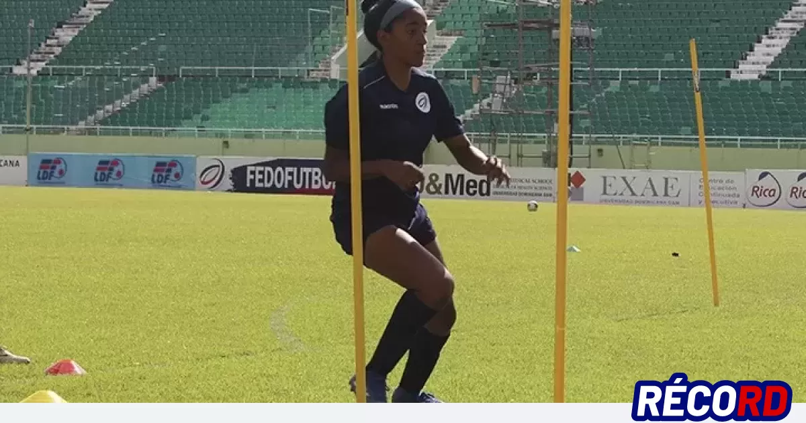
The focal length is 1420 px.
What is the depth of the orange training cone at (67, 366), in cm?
855.5
